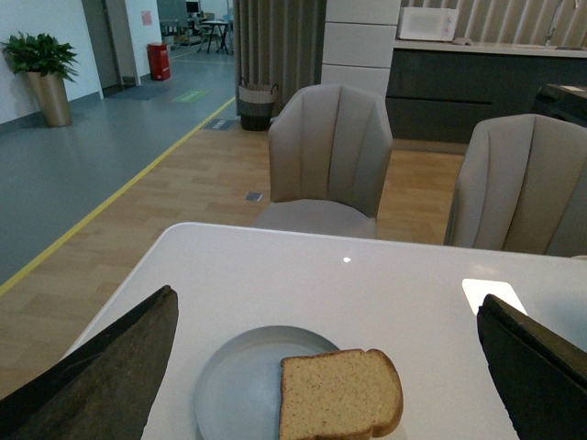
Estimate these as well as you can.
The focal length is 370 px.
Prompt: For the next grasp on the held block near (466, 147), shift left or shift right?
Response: Not in frame

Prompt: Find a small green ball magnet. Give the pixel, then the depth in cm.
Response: No small green ball magnet in view

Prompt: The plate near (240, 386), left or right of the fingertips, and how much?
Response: Left by 7.4 centimetres

